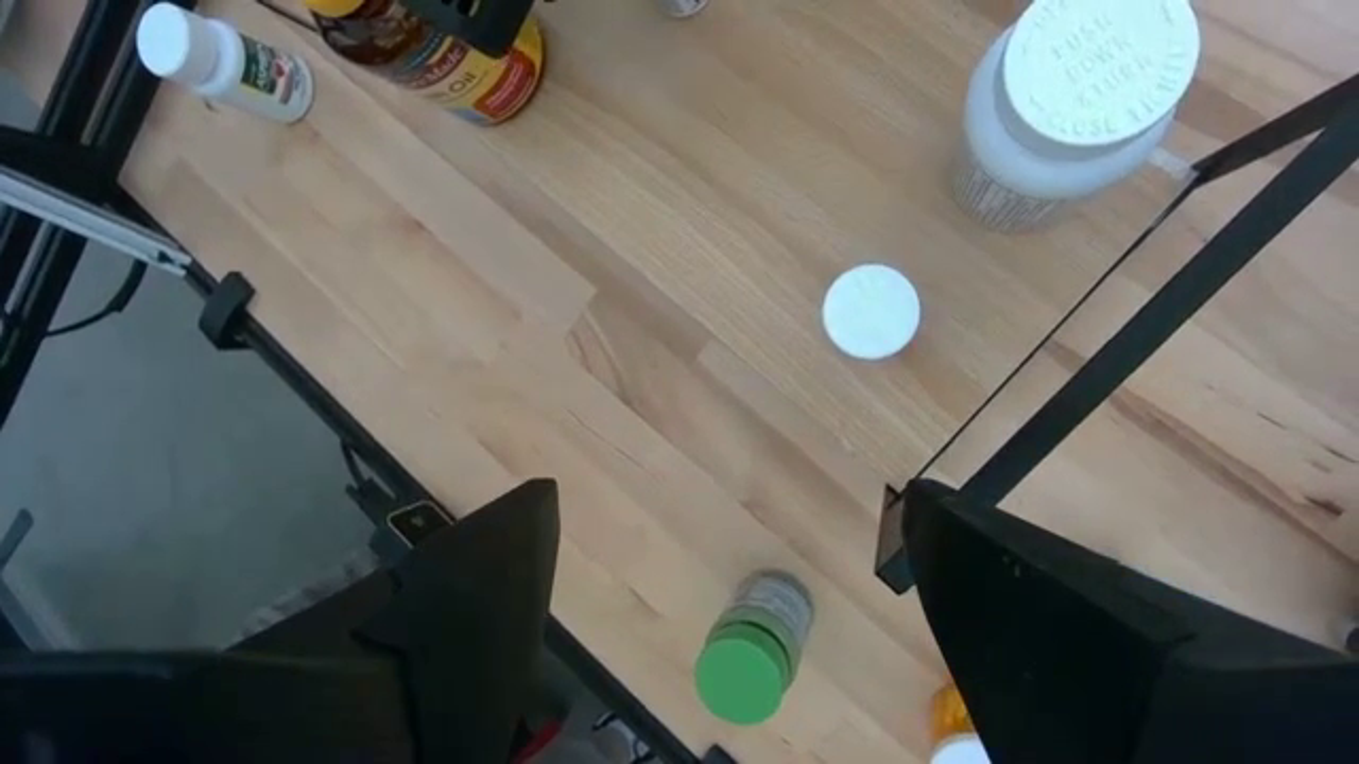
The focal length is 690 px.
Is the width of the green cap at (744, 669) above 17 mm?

Yes

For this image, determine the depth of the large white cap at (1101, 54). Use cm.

20.0 cm

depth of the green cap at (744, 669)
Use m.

0.333 m

